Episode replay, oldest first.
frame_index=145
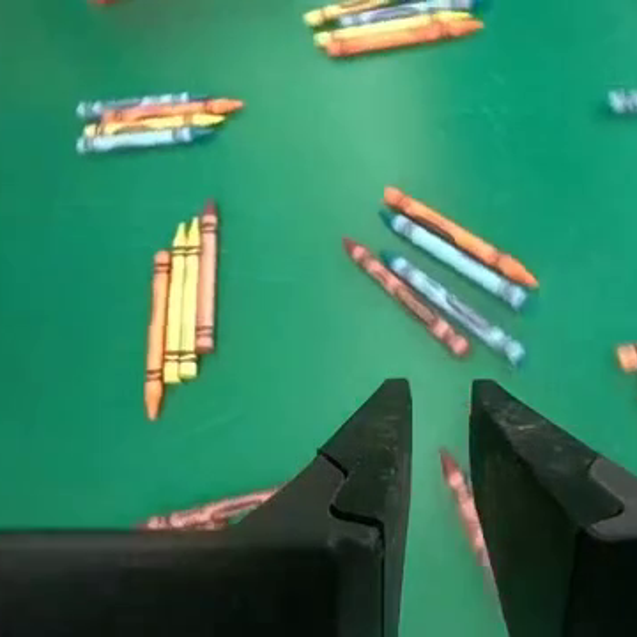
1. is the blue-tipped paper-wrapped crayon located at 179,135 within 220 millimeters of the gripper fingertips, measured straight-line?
No
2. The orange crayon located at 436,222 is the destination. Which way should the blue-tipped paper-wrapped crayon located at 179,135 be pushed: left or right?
Right
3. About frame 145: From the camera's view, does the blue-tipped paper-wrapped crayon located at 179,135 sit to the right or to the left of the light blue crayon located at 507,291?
Left
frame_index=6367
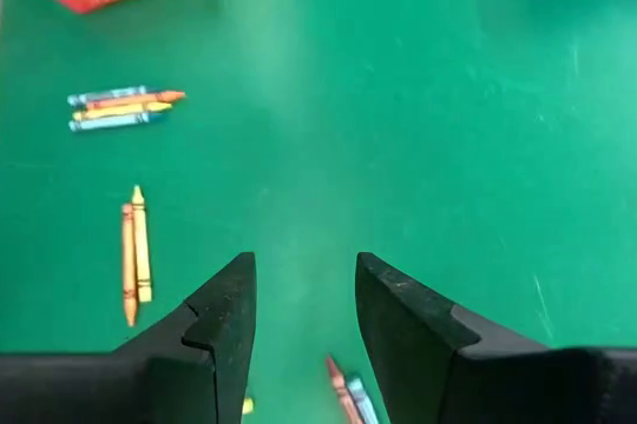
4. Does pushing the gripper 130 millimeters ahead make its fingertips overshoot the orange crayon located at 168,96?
No
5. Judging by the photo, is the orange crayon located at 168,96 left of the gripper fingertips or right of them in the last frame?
Left
